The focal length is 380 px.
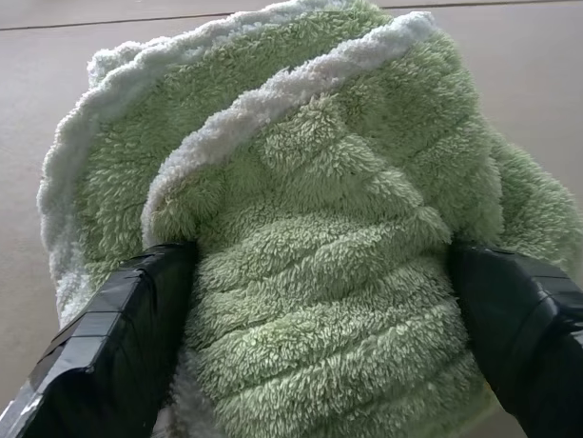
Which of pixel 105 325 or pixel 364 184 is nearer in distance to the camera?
pixel 105 325

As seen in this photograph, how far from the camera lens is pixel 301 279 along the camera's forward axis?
80 millimetres

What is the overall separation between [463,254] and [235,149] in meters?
0.06

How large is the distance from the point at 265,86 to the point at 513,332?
0.07m

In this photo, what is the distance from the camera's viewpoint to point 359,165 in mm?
86

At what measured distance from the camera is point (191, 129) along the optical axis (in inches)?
3.84

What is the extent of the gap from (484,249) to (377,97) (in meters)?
0.04

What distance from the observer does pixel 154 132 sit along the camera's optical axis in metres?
0.10

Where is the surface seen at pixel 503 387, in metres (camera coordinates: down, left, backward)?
(0.033, -0.041, -0.073)

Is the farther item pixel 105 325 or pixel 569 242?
pixel 569 242

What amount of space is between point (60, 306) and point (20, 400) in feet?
0.15

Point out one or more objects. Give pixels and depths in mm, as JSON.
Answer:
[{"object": "towel", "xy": [324, 232], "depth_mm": 84}]

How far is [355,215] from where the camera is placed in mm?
86

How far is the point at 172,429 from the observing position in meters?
0.08

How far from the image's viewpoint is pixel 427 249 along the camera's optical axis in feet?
0.29

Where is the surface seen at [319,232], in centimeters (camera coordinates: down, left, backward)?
(0.3, -0.6, -8.4)

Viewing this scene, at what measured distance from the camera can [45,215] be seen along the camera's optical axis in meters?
0.09
